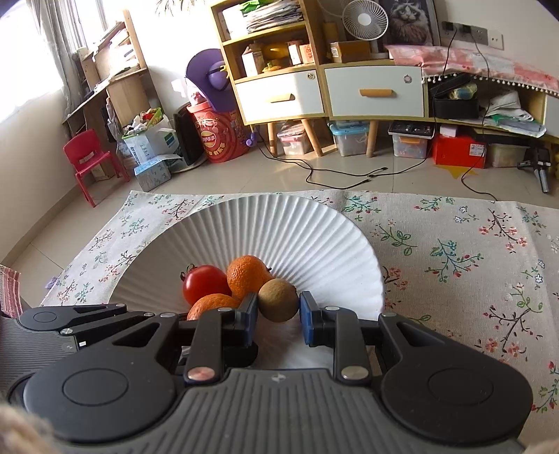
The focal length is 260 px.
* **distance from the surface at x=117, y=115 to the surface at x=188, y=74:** 27.5 inches.
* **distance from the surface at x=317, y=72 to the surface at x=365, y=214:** 32.7 inches.
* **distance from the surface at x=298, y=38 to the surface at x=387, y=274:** 44.6 inches.
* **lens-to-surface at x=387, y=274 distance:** 7.7 inches.
